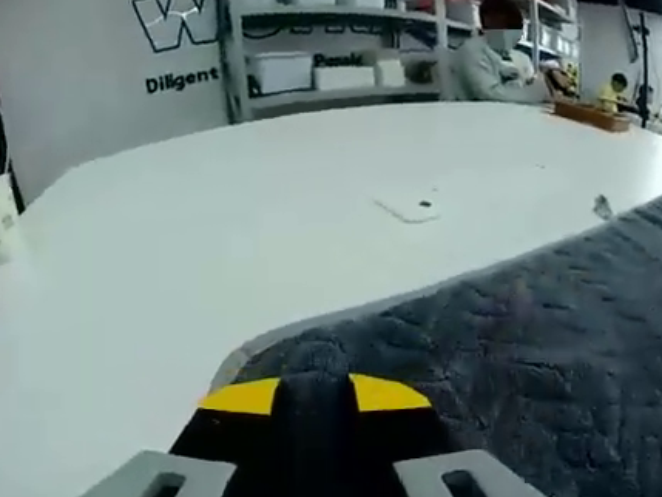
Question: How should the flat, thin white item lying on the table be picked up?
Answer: Grip it gently by its edge

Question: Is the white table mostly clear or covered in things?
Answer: Mostly clear

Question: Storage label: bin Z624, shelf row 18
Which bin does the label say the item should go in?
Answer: The label says it should go in bin Z624.

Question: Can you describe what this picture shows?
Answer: A gripper with yellow and black fingertips is over a dark textured cloth beside a big white table, with shelves and people in the background.

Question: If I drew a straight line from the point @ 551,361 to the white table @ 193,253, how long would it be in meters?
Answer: 0.226

